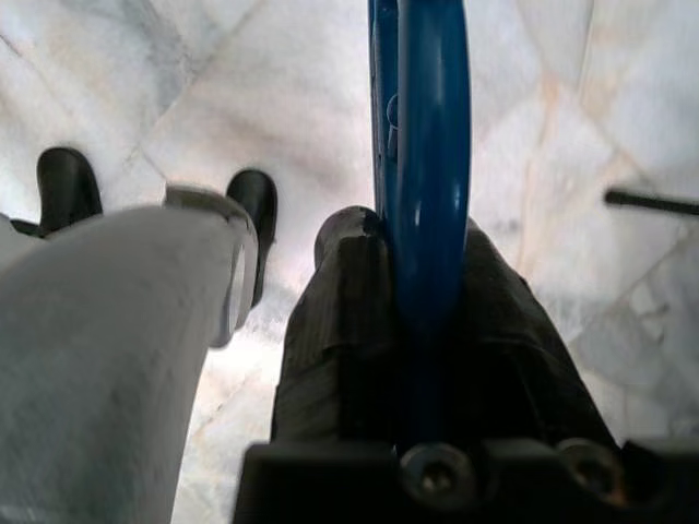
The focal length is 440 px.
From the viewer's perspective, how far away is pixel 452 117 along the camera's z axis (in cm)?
6.1

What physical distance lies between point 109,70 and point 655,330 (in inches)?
34.27

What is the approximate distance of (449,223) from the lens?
61mm

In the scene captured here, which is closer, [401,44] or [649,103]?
[401,44]

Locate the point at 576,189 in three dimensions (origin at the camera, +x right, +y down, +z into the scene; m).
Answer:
(0.318, -0.092, 0.625)

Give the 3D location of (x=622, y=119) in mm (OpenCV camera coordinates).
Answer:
(370, -184, 603)

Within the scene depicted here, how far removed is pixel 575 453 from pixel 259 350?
1.959 ft

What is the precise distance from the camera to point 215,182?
0.58 metres

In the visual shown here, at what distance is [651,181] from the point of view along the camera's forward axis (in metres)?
0.63

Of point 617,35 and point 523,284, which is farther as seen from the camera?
point 617,35

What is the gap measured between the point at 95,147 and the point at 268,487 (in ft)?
2.07

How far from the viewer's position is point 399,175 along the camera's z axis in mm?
63

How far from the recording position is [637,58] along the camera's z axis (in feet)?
1.92

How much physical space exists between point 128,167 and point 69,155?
7.0cm

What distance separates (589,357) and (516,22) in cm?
50.7

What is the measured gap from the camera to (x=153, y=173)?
0.58m

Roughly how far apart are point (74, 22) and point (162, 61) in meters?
0.11

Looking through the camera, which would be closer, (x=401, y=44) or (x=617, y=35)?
(x=401, y=44)

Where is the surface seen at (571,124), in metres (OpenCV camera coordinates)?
(0.300, -0.176, 0.601)

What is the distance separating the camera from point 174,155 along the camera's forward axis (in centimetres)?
57.5

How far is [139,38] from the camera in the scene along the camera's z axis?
0.55 meters
